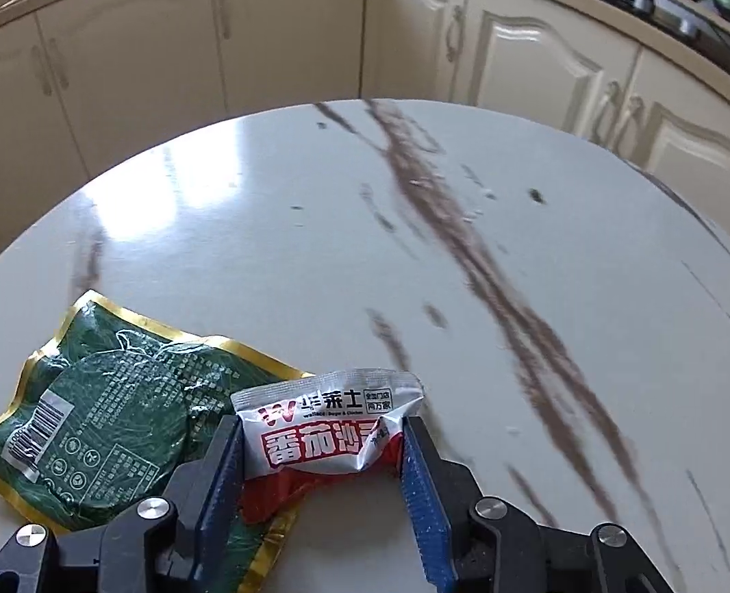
Find how much deeper pixel 470,335 is than pixel 357,433 in this image.
a. 2.7 cm b. 3.8 cm
Answer: b
Find how much deeper pixel 672,284 is than pixel 558,446 in this image.
a. 3.7 cm b. 2.2 cm c. 6.2 cm
Answer: c
Find how much deeper pixel 308,118 is than pixel 281,360 in this image.
a. 24.4 cm b. 53.3 cm c. 5.1 cm d. 11.2 cm
Answer: d
